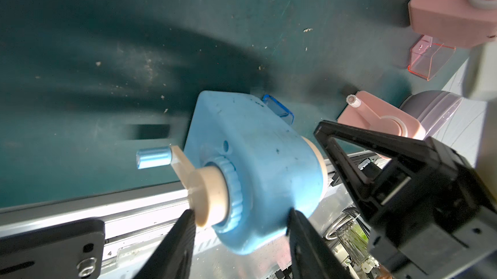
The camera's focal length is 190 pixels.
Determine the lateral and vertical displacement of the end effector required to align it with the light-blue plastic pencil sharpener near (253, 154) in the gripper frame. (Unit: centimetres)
0.5 cm right, then 3.4 cm up.
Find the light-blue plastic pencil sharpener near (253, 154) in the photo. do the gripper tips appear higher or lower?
Lower.
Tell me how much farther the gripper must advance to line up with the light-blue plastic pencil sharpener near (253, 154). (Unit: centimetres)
0.7 cm.
